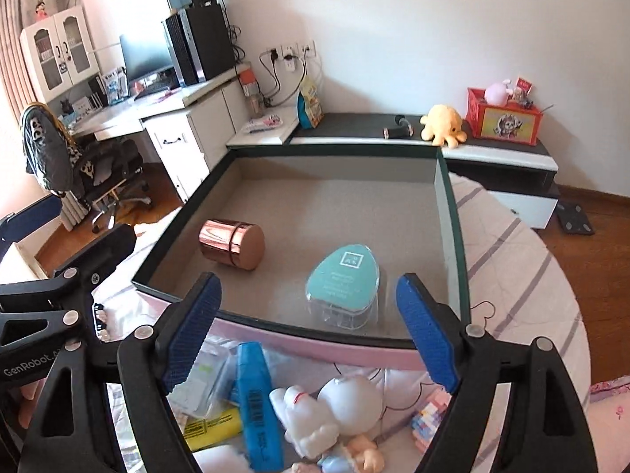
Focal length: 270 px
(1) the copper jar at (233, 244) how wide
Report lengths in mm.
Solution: 44 millimetres
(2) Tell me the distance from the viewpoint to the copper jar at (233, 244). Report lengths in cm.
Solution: 24.3 centimetres
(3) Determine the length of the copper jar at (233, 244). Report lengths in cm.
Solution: 6.8 centimetres
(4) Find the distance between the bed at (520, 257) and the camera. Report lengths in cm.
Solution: 21.3 centimetres
